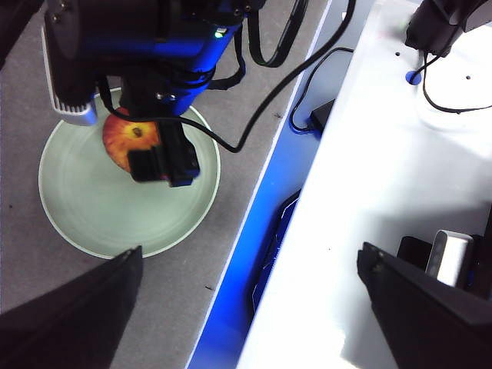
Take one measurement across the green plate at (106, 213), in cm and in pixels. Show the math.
Real size ≈ 19.4 cm
Opposite edges: (42, 158), (207, 212)
Size in pixels = √((207 - 42)² + (212 - 158)²) = 174 px
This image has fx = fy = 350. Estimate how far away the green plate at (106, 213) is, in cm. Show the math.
Depth = focal length · real size / size in pixels = 350 · 19.4 / 174 = 39.0 cm
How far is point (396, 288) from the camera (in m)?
0.105
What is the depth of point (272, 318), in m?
0.382
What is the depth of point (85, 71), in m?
0.224
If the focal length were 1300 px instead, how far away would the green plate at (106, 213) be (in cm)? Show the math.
Depth = focal length · real size / size in pixels = 1300 · 19.4 / 174 = 144.9 cm
